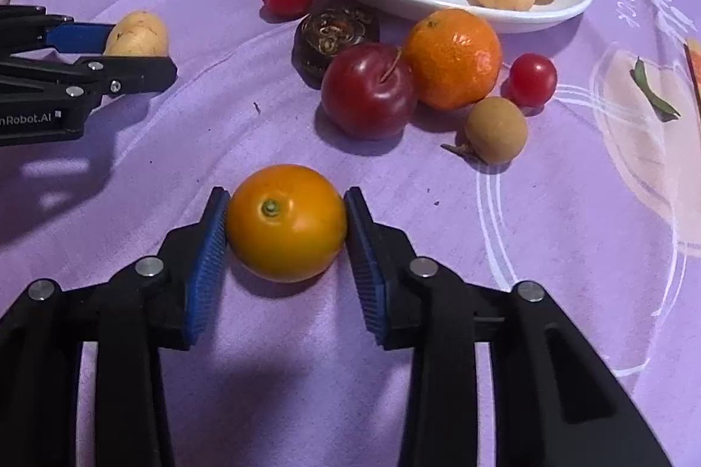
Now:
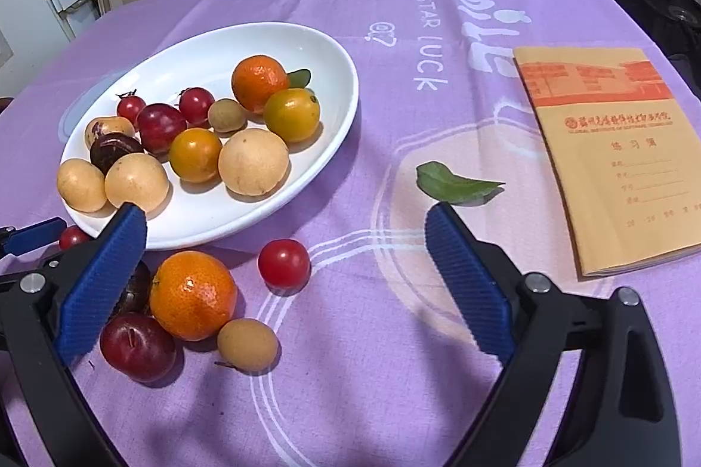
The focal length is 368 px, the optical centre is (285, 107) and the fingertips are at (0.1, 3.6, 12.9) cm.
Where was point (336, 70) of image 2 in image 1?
out of view
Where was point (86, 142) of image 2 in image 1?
out of view
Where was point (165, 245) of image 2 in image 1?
[433, 2]
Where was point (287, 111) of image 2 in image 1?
out of view
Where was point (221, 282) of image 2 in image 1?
[495, 55]
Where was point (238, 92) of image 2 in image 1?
out of view
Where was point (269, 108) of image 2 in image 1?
out of view
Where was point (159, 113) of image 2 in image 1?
out of view
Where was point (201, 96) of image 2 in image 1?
out of view
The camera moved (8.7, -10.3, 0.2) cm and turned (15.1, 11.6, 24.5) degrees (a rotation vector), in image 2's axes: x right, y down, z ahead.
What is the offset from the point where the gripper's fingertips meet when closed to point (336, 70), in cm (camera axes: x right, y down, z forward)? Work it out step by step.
Match in image 1: out of view, so can't triangulate
Estimated depth ≈ 28.6 cm
Right of the camera = (x - centre x) × depth / focal length = (336 - 285) × 28.6 / 368 = 4.0 cm
Down from the camera = (y - centre y) × depth / focal length = (70 - 107) × 28.6 / 368 = -2.9 cm
From the fingertips = (right, down, depth) - fingertips = (4.0, -2.9, 28.6) - (0.1, 3.6, 12.9) = (3.9, -6.5, 15.7) cm
If I closed now, would that point be between the fingertips? no
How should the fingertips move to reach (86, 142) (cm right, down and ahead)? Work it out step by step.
Match in image 1: out of view, so can't triangulate
Estimated depth ≈ 28.2 cm
Right of the camera ≈ -17.2 cm
Down from the camera ≈ 3.1 cm
From the fingertips = (right, down, depth) - fingertips = (-17.2, 3.1, 28.2) - (0.1, 3.6, 12.9) = (-17.3, -0.5, 15.3) cm
If I closed now, would that point be between the fingertips? no
